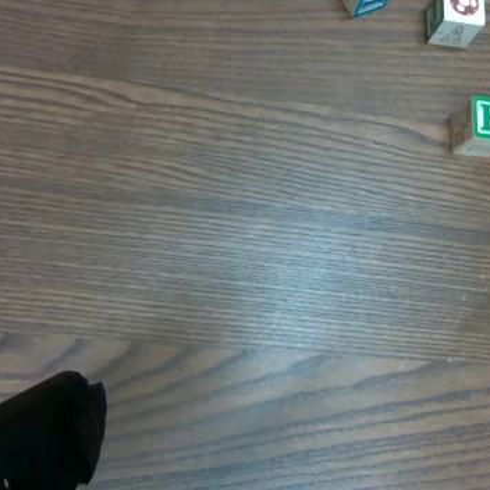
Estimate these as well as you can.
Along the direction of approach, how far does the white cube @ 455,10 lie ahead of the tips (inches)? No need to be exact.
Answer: Close to 11 inches.
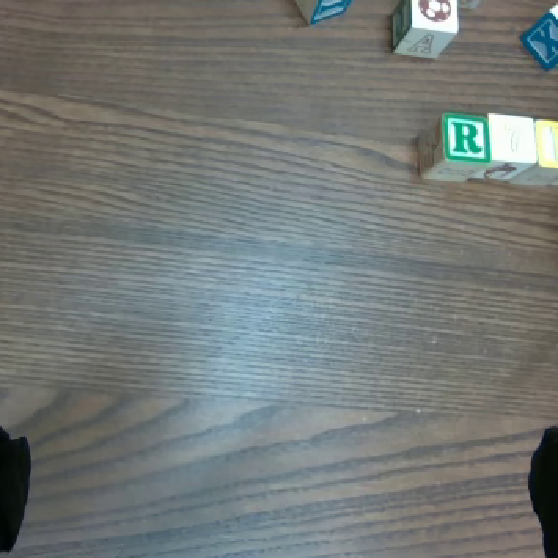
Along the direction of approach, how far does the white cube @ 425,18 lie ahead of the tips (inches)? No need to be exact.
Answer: Close to 11 inches.
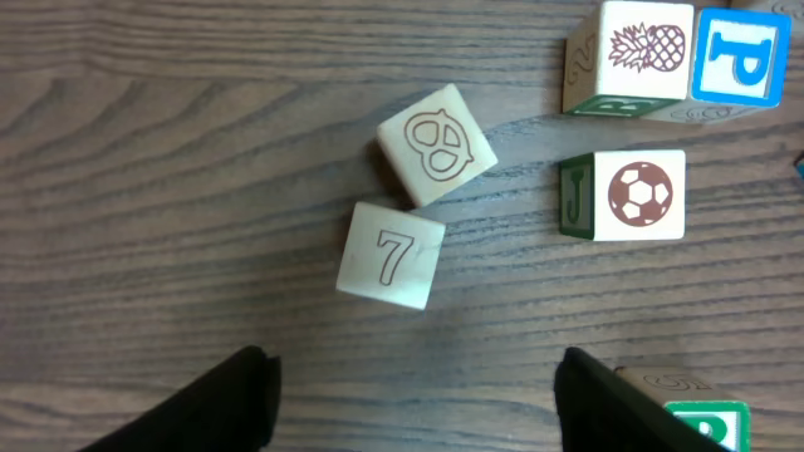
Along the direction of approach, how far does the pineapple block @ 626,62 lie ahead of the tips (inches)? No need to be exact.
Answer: Close to 3 inches.
